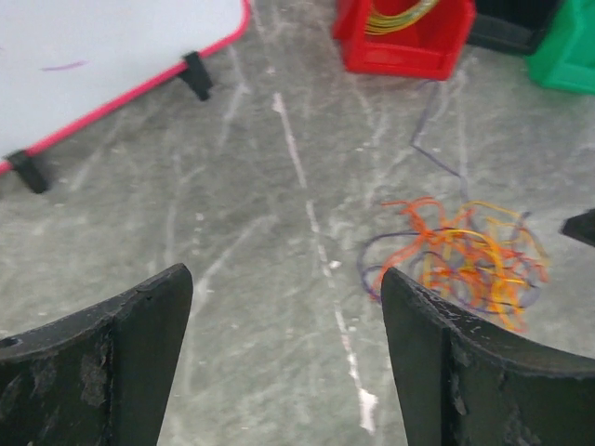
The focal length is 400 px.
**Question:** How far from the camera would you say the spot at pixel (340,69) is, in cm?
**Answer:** 42.4

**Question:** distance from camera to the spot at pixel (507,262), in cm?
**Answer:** 42.8

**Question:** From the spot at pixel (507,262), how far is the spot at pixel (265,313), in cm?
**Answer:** 26.9

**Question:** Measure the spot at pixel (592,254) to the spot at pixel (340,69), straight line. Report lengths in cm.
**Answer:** 36.7

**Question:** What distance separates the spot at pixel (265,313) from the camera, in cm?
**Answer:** 34.5

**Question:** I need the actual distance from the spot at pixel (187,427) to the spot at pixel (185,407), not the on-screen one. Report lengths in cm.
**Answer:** 1.5

